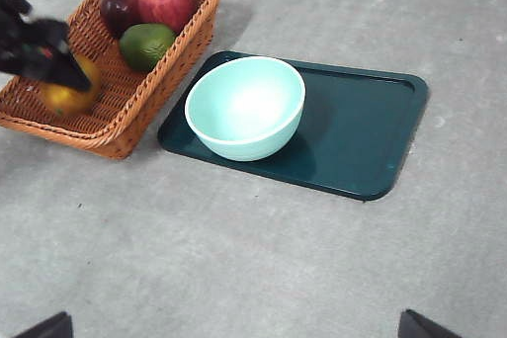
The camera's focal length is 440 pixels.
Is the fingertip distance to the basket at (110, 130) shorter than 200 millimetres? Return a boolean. false
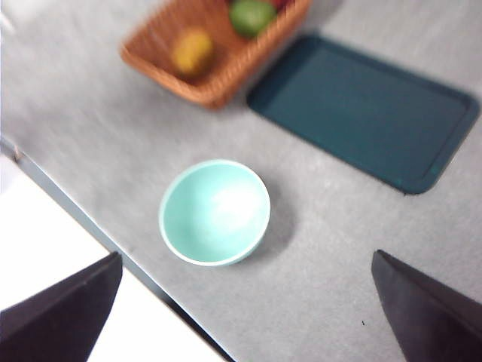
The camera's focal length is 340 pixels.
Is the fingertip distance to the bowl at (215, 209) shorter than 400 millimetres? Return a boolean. true
